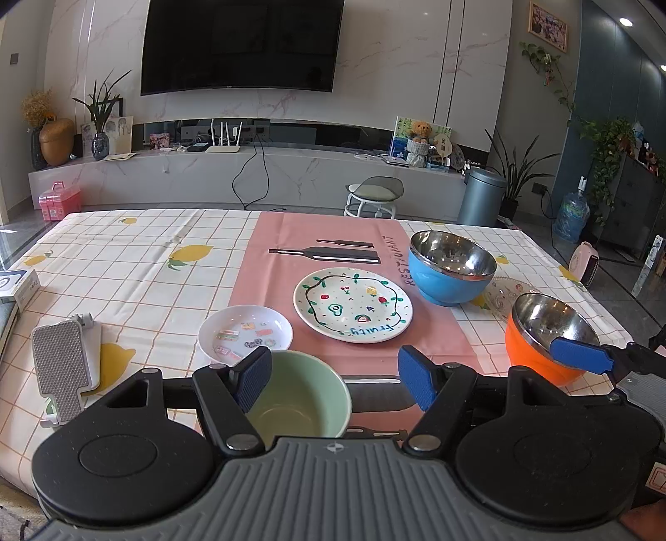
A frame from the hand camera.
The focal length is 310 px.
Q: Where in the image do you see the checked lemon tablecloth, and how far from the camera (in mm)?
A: (125, 266), 404 millimetres
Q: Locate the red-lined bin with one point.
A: No red-lined bin in view, so I can't say.
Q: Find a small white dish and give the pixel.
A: (244, 332)
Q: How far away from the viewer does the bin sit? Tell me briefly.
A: The depth at the bin is 1655 millimetres.
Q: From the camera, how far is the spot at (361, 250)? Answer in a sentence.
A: Looking through the camera, the spot at (361, 250) is about 524 millimetres away.
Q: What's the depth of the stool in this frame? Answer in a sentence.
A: In camera coordinates, the stool has a depth of 1535 millimetres.
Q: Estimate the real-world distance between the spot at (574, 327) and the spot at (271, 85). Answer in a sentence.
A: The Euclidean distance from the spot at (574, 327) to the spot at (271, 85) measures 1843 millimetres.
